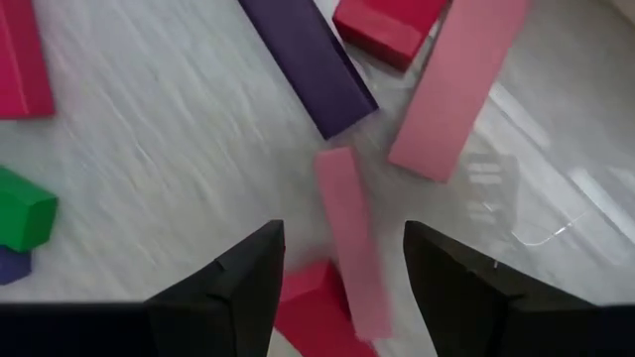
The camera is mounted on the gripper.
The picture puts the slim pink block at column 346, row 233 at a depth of 123 mm.
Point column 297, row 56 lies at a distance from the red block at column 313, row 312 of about 105 mm.
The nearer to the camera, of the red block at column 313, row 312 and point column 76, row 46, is the red block at column 313, row 312.
